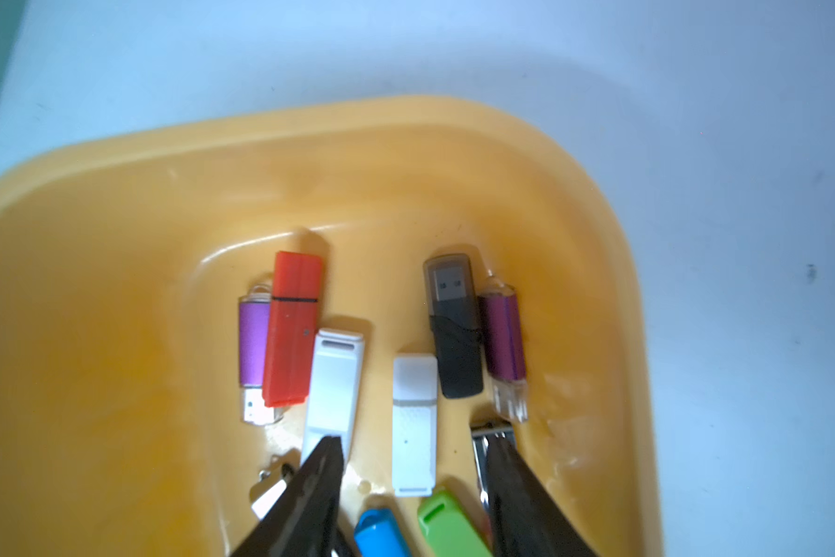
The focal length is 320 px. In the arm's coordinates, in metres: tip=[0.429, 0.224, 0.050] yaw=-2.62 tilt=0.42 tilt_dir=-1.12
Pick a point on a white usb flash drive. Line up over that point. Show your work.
White usb flash drive: at (413, 423)
Where the gripper would land: (404, 409)
Gap right in the image ≈ 0.003 m
Gap up in the image ≈ -0.005 m
Image right, in the arm's axes = (cos(yaw), sin(yaw)) = (cos(-2.62), sin(-2.62)) = (-0.867, -0.498)
Image up, in the arm's axes = (-sin(yaw), cos(yaw)) = (0.498, -0.867)
Move = gap right × image right + gap up × image up = 0.003 × (-0.867, -0.498) + (-0.005) × (0.498, -0.867) = (-0.005, 0.003) m
Target = tip + move = (0.429, 0.224) + (-0.005, 0.003) = (0.424, 0.227) m
Length of the move = √((-0.005)² + 0.003²) = 0.006 m
Already lined up (within 0.02 m)? 0.006 < 0.02, so yes
